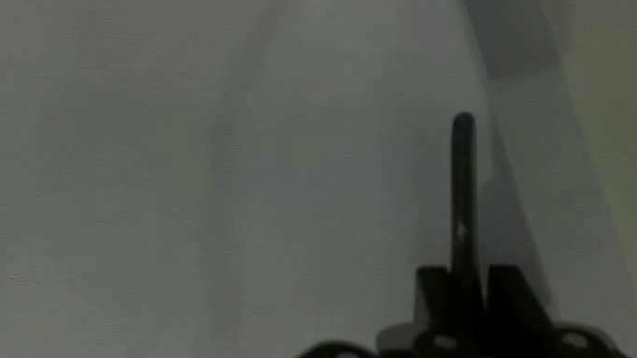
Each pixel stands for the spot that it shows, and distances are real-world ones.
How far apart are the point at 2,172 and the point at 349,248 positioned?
0.123 m

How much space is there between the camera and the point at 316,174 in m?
0.201

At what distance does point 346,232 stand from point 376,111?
35mm

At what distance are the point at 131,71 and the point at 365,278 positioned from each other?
3.85 inches

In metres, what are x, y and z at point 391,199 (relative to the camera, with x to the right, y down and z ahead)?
(0.021, 0.006, 0.194)

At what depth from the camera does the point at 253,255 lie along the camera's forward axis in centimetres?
20.7

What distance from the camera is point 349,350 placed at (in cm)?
12.0

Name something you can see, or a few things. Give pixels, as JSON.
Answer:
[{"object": "handle", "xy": [464, 187]}]

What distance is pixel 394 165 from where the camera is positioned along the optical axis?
0.635 feet

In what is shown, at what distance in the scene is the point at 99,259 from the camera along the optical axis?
0.736 ft

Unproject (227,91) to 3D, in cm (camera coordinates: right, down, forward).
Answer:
(-2.7, -2.6, 21.0)

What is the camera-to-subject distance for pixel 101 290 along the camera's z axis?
0.224 m

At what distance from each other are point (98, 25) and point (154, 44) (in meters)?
0.020

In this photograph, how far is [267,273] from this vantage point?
0.206 meters

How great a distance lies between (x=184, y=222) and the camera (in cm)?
21.5
